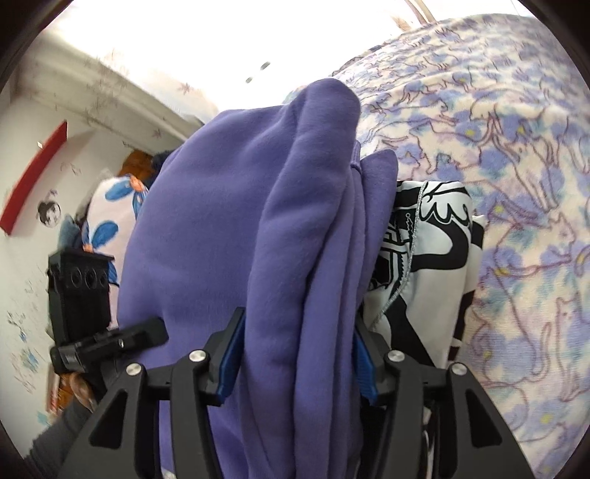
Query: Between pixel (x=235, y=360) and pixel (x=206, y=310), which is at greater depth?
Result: pixel (x=206, y=310)
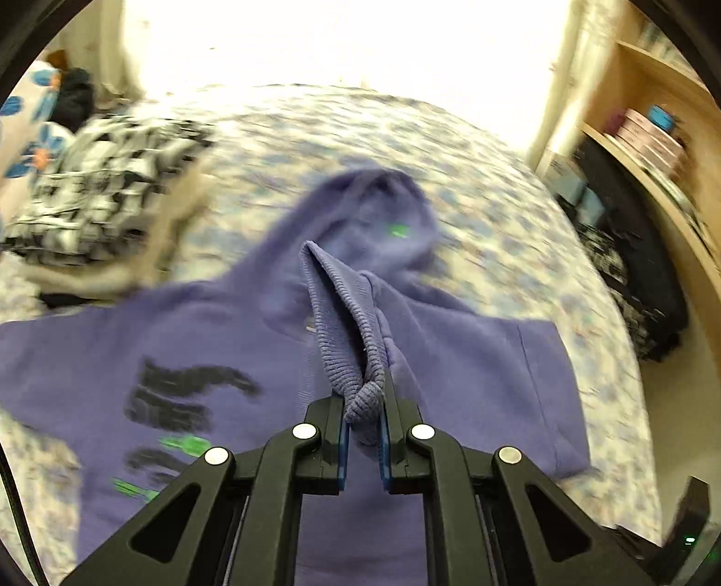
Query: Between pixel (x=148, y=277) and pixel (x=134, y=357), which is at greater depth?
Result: pixel (x=148, y=277)
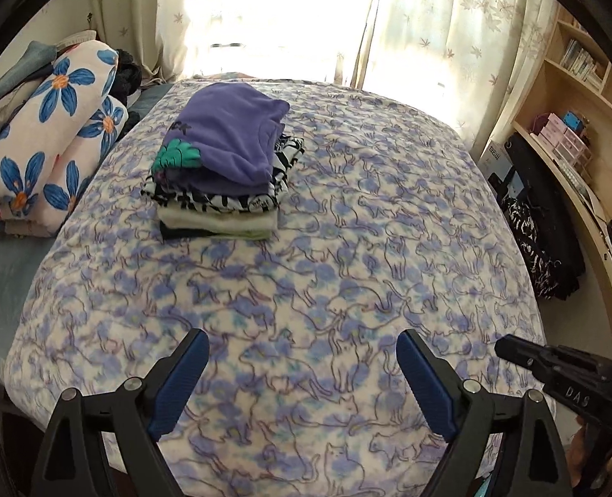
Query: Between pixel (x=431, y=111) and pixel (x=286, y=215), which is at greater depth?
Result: pixel (x=431, y=111)
